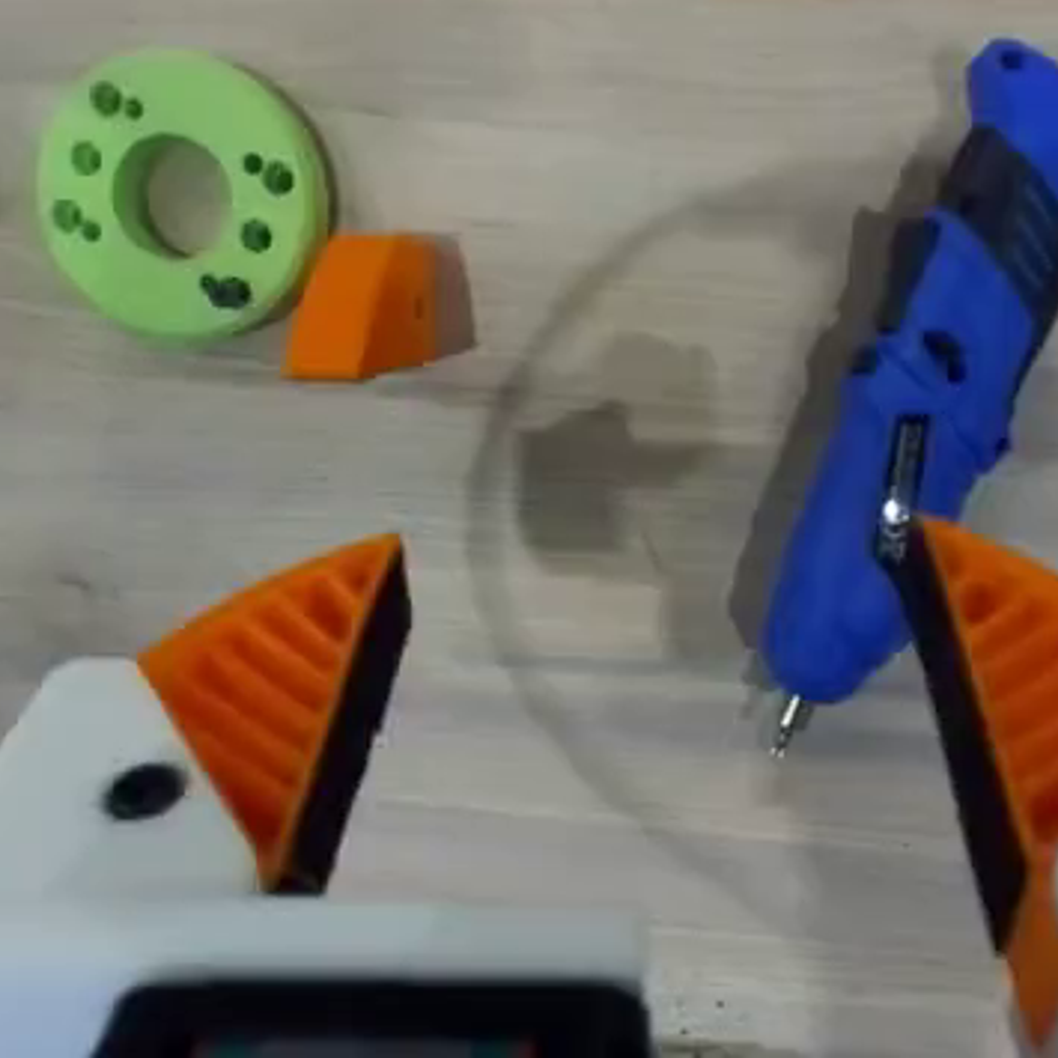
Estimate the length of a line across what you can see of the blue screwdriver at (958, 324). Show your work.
Actual size ≈ 20.1 cm
Endpoints: (826, 700), (1052, 59)
Size in pixels = √((1052 - 826)² + (700 - 59)²) = 680 px
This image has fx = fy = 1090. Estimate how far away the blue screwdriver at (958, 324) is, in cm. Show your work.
Depth = focal length × actual size / size in pixels = 1090 × 20.1 / 680 = 32.2 cm
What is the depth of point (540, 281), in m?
0.362
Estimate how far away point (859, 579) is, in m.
0.331
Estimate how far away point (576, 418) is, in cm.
37.0
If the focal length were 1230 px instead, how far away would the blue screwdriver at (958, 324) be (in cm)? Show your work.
Depth = focal length × actual size / size in pixels = 1230 × 20.1 / 680 = 36.4 cm
